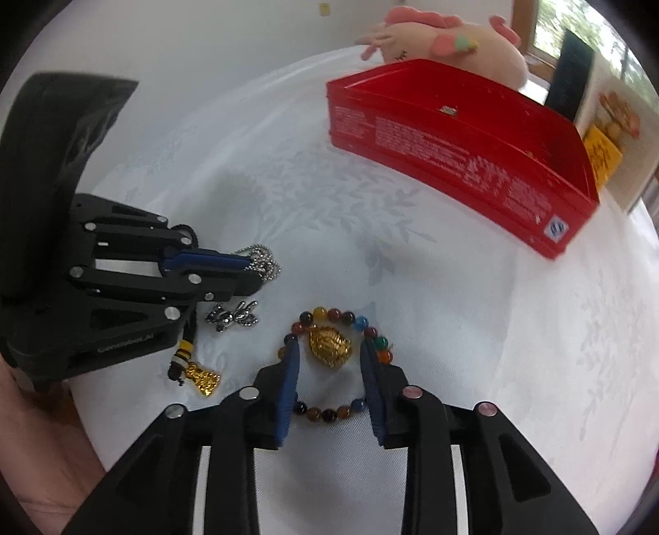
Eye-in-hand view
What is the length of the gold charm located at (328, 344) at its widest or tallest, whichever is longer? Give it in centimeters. 2.7 cm end to end.
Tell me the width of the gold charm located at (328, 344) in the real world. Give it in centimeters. Close to 1.9 cm.
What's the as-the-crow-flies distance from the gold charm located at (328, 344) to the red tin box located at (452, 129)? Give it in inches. approx 6.5 in
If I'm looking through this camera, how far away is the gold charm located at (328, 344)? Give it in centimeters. 13.0 cm or so.
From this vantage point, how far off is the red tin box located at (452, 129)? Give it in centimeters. Somewhere near 13.9 cm.
